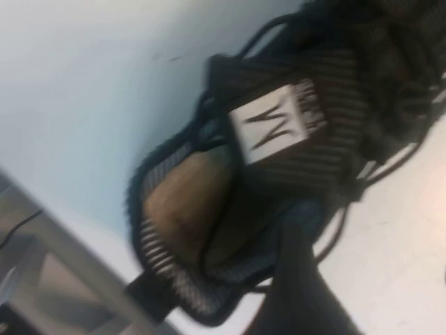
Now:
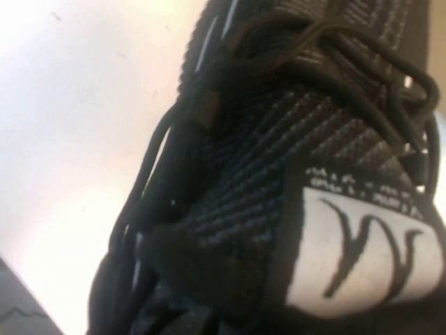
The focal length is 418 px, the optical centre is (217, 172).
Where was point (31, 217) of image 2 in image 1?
[41, 119]
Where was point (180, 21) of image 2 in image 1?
out of view
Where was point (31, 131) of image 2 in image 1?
[24, 13]
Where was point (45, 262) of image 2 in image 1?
[66, 168]
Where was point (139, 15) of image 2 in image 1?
out of view
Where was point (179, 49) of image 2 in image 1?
out of view
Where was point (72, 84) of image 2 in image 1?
out of view
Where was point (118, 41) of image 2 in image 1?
out of view
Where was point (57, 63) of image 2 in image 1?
out of view
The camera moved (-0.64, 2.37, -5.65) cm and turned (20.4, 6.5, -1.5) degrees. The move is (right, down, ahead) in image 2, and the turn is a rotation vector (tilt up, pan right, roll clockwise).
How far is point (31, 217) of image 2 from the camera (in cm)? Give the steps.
Same point in image 1: (41, 119)
Lens distortion: small
With the camera's turn undone = (41, 119) rotated by (-20.4, -6.5, 1.5) degrees = (-22, 266)
Shift in x = -22 - 31 = -53 px
Pixels from centre = -22 - 217 = -239 px
Depth = (focal length * move right - pixels from centre * move ahead) / shift = (418 * (-0.64) - (-239) * (-5.65)) / (-53) = (-267.52 - 1350.35) / (-53) = -1617.87 / (-53) = 30.5 cm
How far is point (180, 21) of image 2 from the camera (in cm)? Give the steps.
Same point in image 1: out of view, so can't triangulate
Depth ~ 34.1 cm
